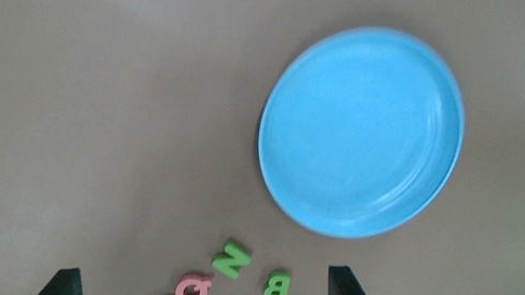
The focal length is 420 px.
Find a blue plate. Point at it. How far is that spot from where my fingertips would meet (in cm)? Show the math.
Where the fingertips would meet: at (205, 275), depth ≈ 16.4 cm
Blue plate: at (361, 129), depth ≈ 40.7 cm
Forward = object depth − fingertip depth = 40.7 − 16.4 = 24.3 cm
Right of the fingertips ≈ 13.6 cm
Down from the fingertips ≈ -5.4 cm
Straight-line distance = √(forward² + right² + down²) = √(24.3² + 13.6² + (-5.4)²) = 28.4 cm
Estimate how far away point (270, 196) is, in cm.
41.9
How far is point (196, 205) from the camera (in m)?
0.414
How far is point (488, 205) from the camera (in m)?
0.448
